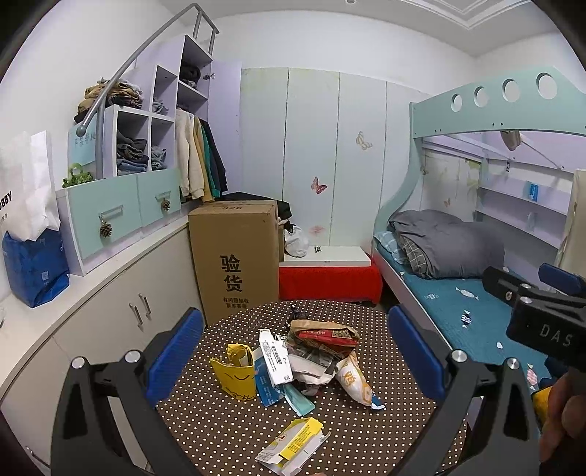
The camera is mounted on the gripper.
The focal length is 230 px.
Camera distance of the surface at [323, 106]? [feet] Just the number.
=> 4.9
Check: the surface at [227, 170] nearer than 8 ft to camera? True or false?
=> true
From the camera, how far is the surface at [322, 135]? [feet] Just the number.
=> 5.1
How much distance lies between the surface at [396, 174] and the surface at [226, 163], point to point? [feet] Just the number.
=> 4.4
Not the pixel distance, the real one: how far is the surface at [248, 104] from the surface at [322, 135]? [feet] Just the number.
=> 2.0
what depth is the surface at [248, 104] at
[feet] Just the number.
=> 4.8
